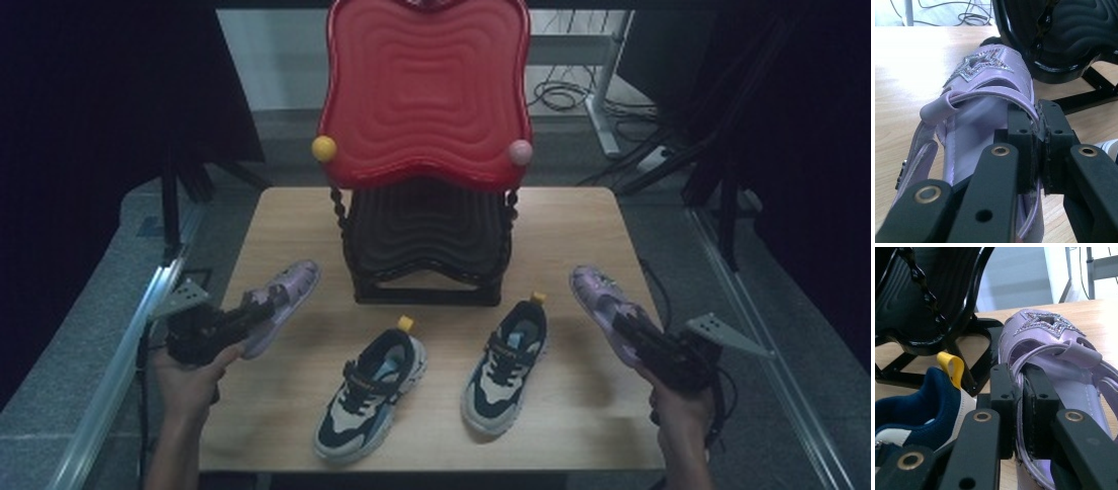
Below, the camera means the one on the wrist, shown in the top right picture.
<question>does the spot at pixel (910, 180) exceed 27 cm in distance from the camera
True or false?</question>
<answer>False</answer>
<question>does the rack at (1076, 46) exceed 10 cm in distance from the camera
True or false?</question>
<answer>True</answer>
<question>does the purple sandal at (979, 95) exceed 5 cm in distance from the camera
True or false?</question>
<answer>True</answer>
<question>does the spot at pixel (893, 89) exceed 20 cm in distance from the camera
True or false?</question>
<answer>True</answer>
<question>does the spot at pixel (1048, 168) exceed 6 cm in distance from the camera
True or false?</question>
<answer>True</answer>
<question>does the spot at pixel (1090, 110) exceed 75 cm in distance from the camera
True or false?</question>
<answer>False</answer>
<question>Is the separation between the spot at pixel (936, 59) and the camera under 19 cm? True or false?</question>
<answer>False</answer>
